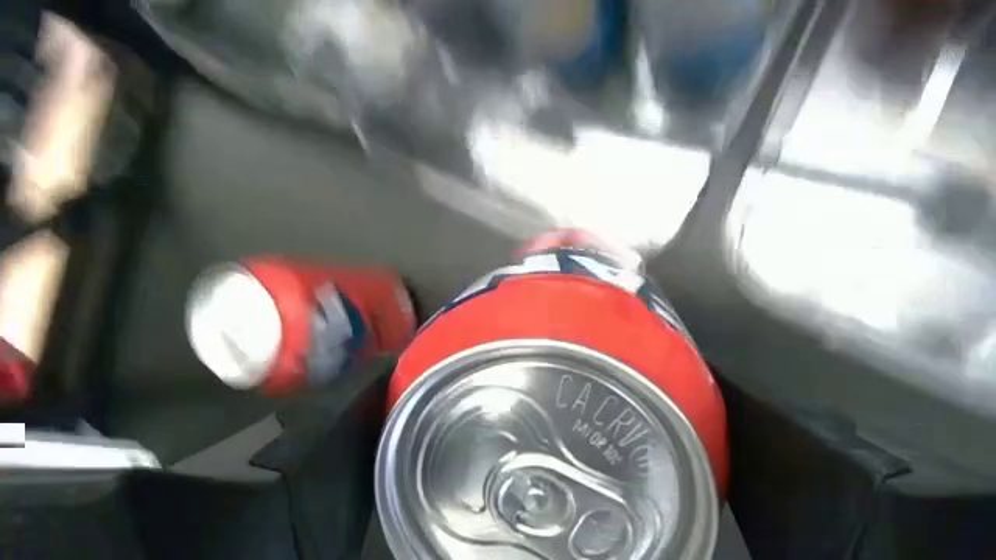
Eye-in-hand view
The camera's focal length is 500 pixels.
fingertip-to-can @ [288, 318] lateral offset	4.4 inches to the left
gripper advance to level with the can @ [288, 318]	4.9 inches
